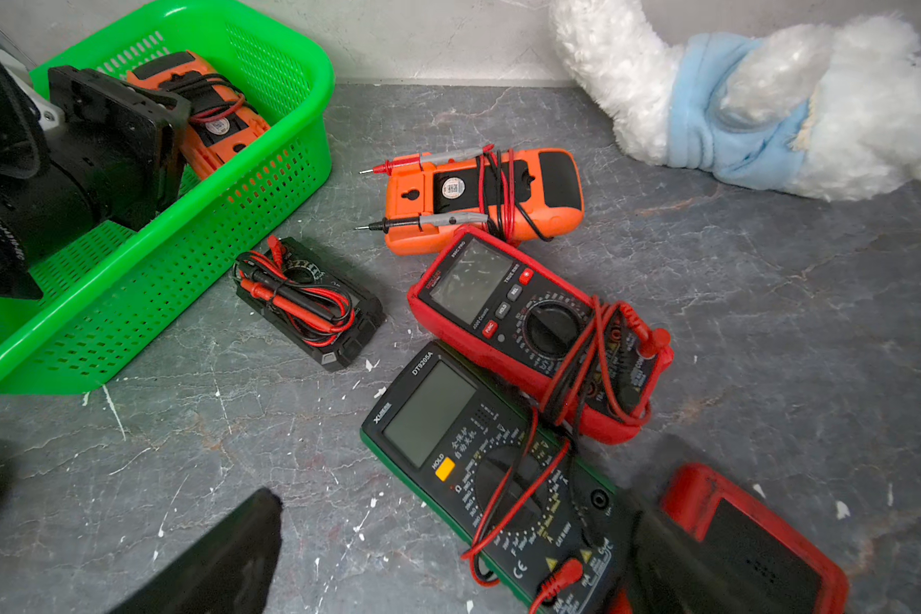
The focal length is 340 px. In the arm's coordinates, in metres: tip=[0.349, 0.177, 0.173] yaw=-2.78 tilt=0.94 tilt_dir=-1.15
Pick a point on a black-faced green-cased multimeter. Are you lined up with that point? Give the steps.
Black-faced green-cased multimeter: at (444, 427)
Where the gripper would land if it went straight down: (469, 499)
Error right in the picture ≈ -0.016 m
Error up in the picture ≈ 0.039 m
Picture right, in the arm's axes = (cos(yaw), sin(yaw)) = (cos(-2.78), sin(-2.78)) = (-0.935, -0.354)
Picture up, in the arm's axes = (-sin(yaw), cos(yaw)) = (0.354, -0.935)
Move = error right · picture right + error up · picture up = -0.016 · (-0.935, -0.354) + 0.039 · (0.354, -0.935) = (0.029, -0.031) m
Target = tip + move = (0.349, 0.177) + (0.029, -0.031) = (0.378, 0.146) m
Distance to move = √(0.029² + (-0.031)²) = 0.042 m
Lined up (within 0.02 m)? 0.042 ≥ 0.02, so no
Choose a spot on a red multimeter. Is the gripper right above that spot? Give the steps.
Red multimeter: at (485, 299)
Where the gripper would land if it went straight down: (469, 499)
Error right in the picture ≈ 0.014 m
Error up in the picture ≈ 0.118 m
Picture right, in the arm's axes = (cos(yaw), sin(yaw)) = (cos(-2.78), sin(-2.78)) = (-0.935, -0.354)
Picture up, in the arm's axes = (-sin(yaw), cos(yaw)) = (0.354, -0.935)
Move = error right · picture right + error up · picture up = 0.014 · (-0.935, -0.354) + 0.118 · (0.354, -0.935) = (0.029, -0.115) m
Target = tip + move = (0.349, 0.177) + (0.029, -0.115) = (0.378, 0.062) m
Distance to move = √(0.029² + (-0.115)²) = 0.119 m
Lined up (within 0.02 m)? 0.119 ≥ 0.02, so no
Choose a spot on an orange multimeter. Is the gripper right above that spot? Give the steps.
Orange multimeter: at (229, 124)
Where the gripper would land if it went straight down: (469, 499)
Error right in the picture ≈ -0.221 m
Error up in the picture ≈ 0.292 m
Picture right, in the arm's axes = (cos(yaw), sin(yaw)) = (cos(-2.78), sin(-2.78)) = (-0.935, -0.354)
Picture up, in the arm's axes = (-sin(yaw), cos(yaw)) = (0.354, -0.935)
Move = error right · picture right + error up · picture up = -0.221 · (-0.935, -0.354) + 0.292 · (0.354, -0.935) = (0.310, -0.195) m
Target = tip + move = (0.349, 0.177) + (0.310, -0.195) = (0.659, -0.018) m
Distance to move = √(0.310² + (-0.195)²) = 0.366 m
Lined up (within 0.02 m)? 0.366 ≥ 0.02, so no
